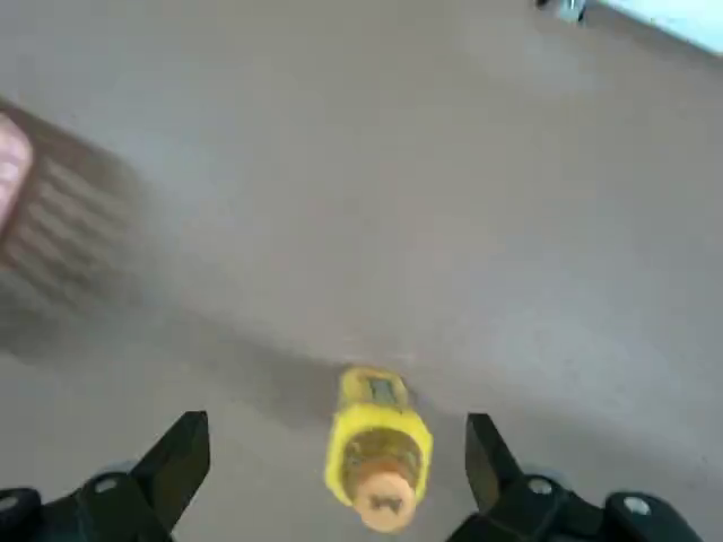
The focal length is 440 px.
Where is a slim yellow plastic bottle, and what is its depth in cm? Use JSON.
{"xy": [380, 443], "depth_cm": 29.9}
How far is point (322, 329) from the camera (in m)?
0.43
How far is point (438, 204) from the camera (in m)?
0.44
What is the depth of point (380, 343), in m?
0.43
